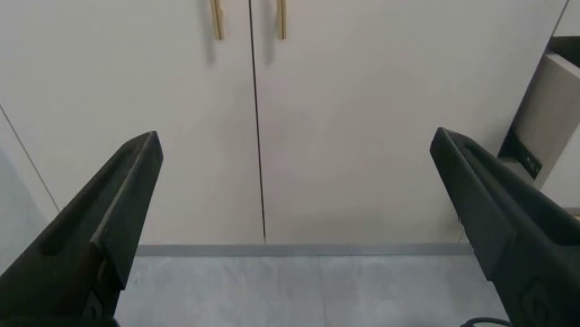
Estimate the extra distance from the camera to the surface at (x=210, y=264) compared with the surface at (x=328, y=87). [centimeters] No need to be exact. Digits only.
30
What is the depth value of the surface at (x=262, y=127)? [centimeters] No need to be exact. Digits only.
58
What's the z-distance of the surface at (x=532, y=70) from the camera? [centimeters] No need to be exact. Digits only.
55
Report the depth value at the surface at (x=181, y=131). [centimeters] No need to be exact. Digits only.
58
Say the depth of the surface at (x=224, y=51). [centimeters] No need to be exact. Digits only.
50
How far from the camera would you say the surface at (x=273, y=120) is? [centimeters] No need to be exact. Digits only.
58
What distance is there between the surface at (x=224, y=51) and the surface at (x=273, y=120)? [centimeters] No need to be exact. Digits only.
13
